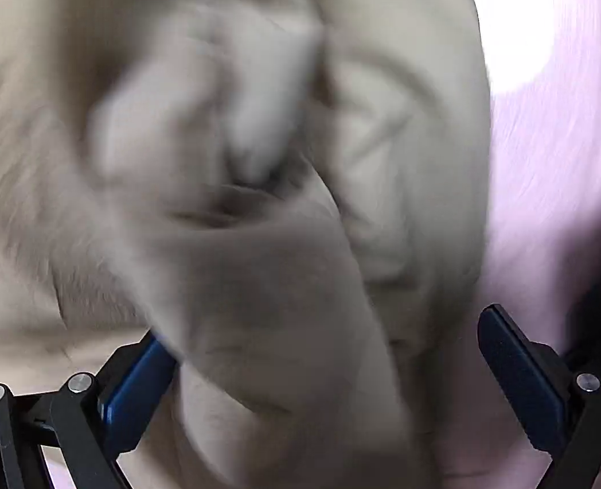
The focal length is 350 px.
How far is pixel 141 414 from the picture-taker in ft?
0.249

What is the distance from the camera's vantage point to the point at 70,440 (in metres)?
0.050

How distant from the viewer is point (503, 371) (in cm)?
8.8

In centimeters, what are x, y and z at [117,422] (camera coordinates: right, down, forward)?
(-4.2, 4.1, 6.5)

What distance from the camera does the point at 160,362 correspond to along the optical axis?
9.1cm

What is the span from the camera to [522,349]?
0.079 metres

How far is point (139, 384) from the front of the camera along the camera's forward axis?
0.257 ft

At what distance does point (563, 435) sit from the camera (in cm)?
5.2

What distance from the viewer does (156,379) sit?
0.087m

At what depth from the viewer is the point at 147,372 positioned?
8.3 centimetres
